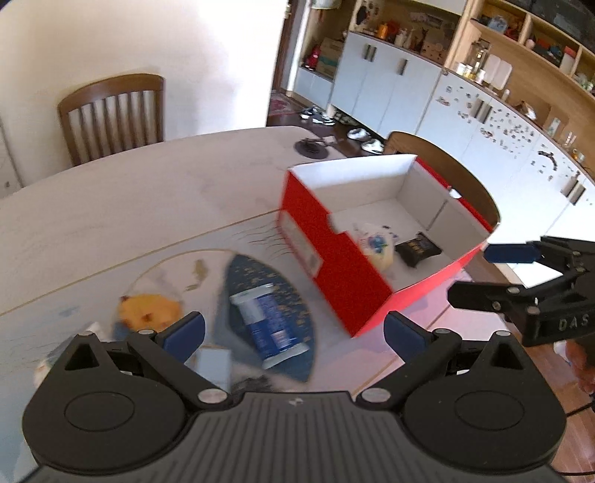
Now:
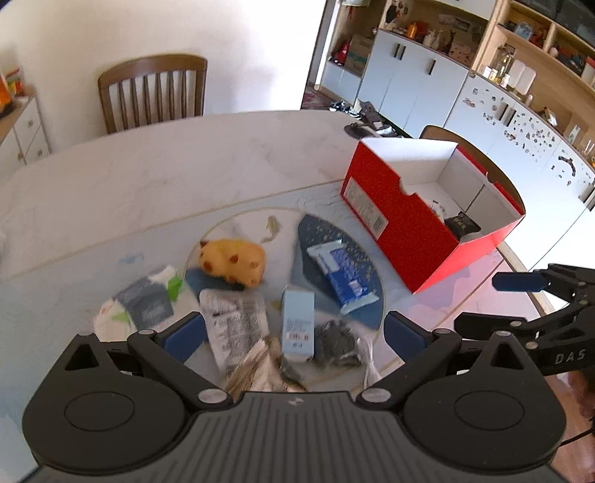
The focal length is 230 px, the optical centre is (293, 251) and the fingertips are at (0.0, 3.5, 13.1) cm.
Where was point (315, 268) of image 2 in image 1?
[240, 317]
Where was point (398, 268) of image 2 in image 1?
[337, 309]
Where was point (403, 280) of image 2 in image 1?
[342, 323]
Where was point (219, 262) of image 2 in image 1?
[135, 320]
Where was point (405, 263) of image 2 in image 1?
[342, 304]
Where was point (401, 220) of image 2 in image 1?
[333, 259]
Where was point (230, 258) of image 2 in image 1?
[142, 317]
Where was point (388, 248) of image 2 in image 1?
[325, 288]
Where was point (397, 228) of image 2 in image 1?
[330, 267]
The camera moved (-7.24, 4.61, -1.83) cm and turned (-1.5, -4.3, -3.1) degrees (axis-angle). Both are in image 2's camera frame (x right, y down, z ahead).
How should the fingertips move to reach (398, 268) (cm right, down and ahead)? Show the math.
Match in image 1: (337, 309)
Lens distortion: too large to triangulate
Depth by eye ≈ 28.8 cm
Right of the camera ≈ 14.3 cm
Down from the camera ≈ 2.3 cm
From the fingertips = (right, down, depth) - fingertips = (14.3, 2.3, 28.8) - (0.0, 3.5, 13.1) = (14.3, -1.2, 15.7) cm
Between the fingers? no
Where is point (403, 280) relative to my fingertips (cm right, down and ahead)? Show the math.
Match in image 1: (342, 323)
Lens distortion: too large to triangulate
Depth by eye ≈ 28.5 cm
Right of the camera ≈ 15.0 cm
Down from the camera ≈ 3.9 cm
From the fingertips = (right, down, depth) - fingertips = (15.0, 3.9, 28.5) - (0.0, 3.5, 13.1) = (15.0, 0.4, 15.4) cm
Between the fingers? no
